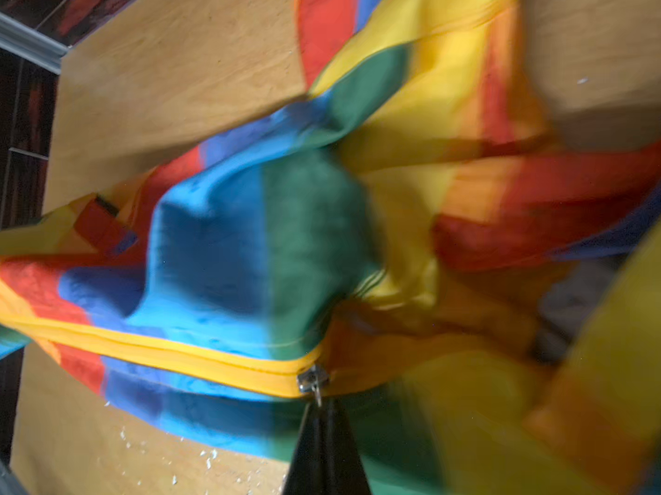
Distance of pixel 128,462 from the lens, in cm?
~35.4 centimetres.
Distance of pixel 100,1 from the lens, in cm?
~48.9 centimetres.
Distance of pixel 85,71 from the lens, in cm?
~51.8 centimetres.
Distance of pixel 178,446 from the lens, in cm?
~31.1 centimetres.
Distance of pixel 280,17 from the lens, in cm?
~28.2 centimetres.
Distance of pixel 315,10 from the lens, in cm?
~24.4 centimetres.
